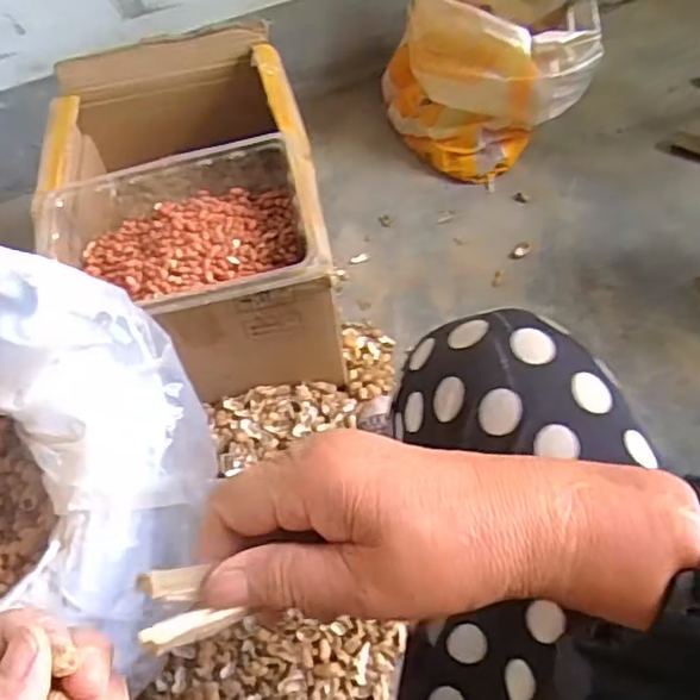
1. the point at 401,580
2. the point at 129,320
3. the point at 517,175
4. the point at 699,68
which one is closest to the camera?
the point at 401,580

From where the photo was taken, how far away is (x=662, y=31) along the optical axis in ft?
4.440

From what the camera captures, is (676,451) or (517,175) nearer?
(676,451)

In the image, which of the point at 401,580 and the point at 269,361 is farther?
the point at 269,361

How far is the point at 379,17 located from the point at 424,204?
45.3cm

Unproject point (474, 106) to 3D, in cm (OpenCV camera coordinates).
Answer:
(20.6, -40.3, 114.0)

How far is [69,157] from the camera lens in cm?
98.3

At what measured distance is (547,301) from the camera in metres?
1.070

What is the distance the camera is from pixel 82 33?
1100 mm

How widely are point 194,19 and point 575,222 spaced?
707 mm

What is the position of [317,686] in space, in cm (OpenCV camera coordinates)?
(-3.6, 36.9, 75.7)

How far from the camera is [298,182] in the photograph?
0.807 meters

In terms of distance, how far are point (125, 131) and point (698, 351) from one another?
0.892 m

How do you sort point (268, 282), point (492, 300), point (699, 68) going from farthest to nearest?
point (699, 68)
point (492, 300)
point (268, 282)

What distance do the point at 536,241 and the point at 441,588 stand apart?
38.20 inches

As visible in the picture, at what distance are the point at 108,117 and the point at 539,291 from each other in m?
0.696

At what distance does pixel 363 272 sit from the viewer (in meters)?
1.108

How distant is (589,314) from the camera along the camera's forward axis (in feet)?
3.455

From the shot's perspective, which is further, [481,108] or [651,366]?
[481,108]

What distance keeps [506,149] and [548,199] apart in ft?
0.385

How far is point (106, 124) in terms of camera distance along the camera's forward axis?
3.291 ft

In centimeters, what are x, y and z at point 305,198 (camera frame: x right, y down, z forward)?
(-5.1, -17.4, 79.1)

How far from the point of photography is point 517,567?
0.232 meters
